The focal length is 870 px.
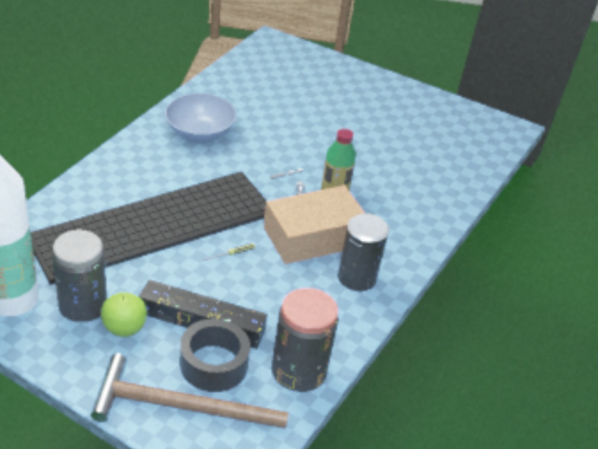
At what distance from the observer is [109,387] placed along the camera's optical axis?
1.23m

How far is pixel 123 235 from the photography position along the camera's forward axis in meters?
1.50

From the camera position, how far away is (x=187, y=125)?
178.2 centimetres

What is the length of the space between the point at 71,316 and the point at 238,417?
32.1cm

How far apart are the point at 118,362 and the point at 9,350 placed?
179mm

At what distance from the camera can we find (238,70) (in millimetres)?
1965

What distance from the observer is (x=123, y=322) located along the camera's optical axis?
1.30m

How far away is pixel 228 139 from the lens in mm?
1766

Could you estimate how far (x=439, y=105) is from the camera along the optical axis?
1.93 meters

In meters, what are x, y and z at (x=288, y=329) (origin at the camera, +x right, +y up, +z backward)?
(-0.016, -0.147, -1.225)

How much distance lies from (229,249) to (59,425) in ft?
2.97

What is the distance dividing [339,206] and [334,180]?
87mm

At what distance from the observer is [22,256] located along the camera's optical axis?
4.216 feet

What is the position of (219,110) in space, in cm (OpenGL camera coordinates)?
(-16.6, 23.2, -179.5)

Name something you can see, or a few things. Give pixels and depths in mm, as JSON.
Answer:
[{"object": "box", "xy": [199, 309], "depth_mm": 1352}, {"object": "can", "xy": [362, 252], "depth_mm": 1416}, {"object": "jar", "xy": [304, 339], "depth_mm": 1220}]
